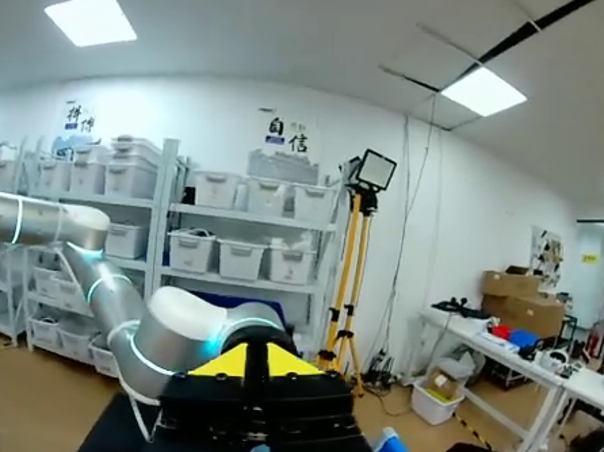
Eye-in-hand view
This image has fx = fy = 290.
(1) The spot at pixel (x=37, y=322) vs the spot at pixel (x=392, y=329): is the first one farther from the camera? Format: JSON
Solution: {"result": false}
(2) How far from the camera would you say the spot at pixel (x=276, y=138) is in m? Round it. Format: JSON
Solution: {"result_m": 2.4}
(3) Camera distance of the spot at pixel (x=217, y=153) in m? Round it. Format: JSON
Solution: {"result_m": 2.3}
(4) Does the spot at pixel (x=287, y=176) sit beyond the 1.6 m mark from the camera? Format: JSON
Solution: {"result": true}
(5) Depth of the spot at pixel (x=434, y=81) from the viewer in m? Round it. Format: JSON
Solution: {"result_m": 2.0}
(6) How far does the spot at pixel (x=271, y=184) lie from the point of view of this shot in m? Round it. Format: JSON
Solution: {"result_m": 1.8}
